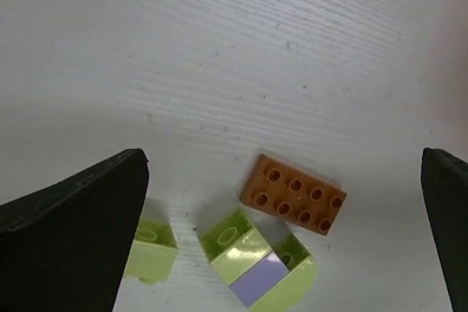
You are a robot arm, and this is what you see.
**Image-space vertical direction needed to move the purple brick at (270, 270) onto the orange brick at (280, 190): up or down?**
Up

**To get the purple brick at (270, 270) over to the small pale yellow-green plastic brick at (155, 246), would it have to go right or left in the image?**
Left

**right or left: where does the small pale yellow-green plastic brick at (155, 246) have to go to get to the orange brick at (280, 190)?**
Right

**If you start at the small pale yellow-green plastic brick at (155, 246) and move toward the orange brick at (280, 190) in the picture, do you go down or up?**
Up

